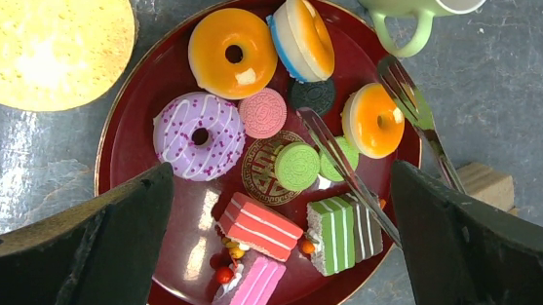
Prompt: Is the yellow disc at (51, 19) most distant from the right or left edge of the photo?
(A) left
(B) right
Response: B

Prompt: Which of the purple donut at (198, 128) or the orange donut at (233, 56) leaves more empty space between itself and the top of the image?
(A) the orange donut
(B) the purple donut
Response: B

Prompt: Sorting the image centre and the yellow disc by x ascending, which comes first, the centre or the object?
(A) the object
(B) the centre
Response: A

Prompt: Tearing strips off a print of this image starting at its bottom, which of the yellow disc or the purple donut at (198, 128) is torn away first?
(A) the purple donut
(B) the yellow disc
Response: A

